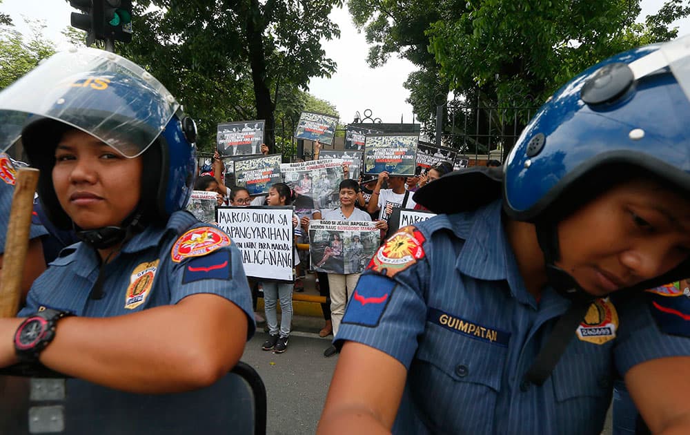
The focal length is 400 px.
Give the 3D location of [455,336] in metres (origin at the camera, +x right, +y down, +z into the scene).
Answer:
(0.31, 0.33, 1.12)

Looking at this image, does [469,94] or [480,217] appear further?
[469,94]

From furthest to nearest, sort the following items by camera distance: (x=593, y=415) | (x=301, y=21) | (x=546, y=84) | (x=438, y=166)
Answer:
(x=301, y=21) > (x=546, y=84) > (x=438, y=166) > (x=593, y=415)

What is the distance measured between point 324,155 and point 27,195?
5536mm

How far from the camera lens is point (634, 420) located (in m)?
1.39

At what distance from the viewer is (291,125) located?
9023mm

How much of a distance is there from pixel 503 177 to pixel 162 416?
118cm

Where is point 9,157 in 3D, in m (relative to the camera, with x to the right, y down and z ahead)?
(-1.53, -0.27, 1.82)

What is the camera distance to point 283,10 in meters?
10.8

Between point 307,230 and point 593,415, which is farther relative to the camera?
point 307,230

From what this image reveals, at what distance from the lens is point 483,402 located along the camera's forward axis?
1079 mm

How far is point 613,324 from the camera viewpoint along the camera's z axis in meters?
1.14

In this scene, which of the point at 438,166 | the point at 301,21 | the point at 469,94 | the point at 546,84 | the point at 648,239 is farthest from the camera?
the point at 469,94

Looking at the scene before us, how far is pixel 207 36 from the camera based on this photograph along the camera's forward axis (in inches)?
391

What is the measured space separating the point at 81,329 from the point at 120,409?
0.27m

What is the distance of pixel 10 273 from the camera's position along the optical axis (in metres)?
1.09

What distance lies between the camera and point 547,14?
6.92m

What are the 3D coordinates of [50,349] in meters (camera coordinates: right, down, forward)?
(-0.68, 0.30, 0.92)

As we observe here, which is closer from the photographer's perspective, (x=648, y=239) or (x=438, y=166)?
(x=648, y=239)

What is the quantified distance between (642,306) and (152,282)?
1453mm

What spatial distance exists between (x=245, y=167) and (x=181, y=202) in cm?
484

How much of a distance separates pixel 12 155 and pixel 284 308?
12.1 ft

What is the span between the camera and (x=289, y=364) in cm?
442
